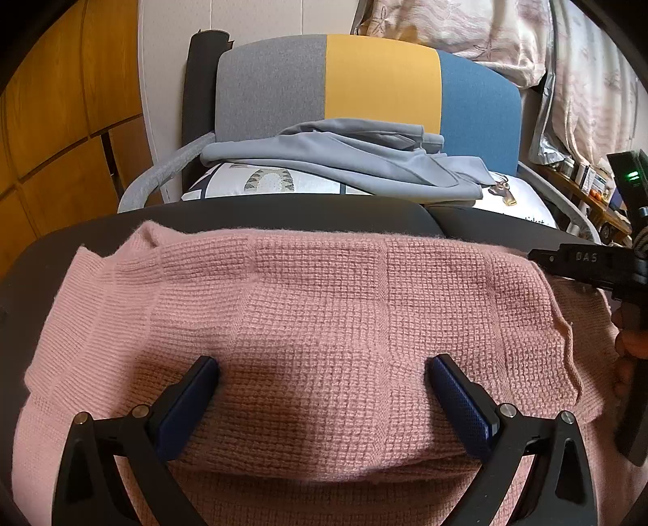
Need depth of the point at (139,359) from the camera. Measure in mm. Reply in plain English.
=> The point at (139,359) appears at a camera distance of 111 millimetres.
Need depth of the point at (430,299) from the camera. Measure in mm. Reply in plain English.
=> The point at (430,299) appears at a camera distance of 124 millimetres.
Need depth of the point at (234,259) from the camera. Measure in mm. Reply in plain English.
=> The point at (234,259) appears at a camera distance of 136 millimetres.
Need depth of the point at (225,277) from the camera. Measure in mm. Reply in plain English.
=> The point at (225,277) appears at a camera distance of 138 millimetres.
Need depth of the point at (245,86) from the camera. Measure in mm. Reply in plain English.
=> The point at (245,86) appears at a camera distance of 602 millimetres.
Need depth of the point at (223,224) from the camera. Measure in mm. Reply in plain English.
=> The point at (223,224) appears at a camera distance of 238 millimetres.
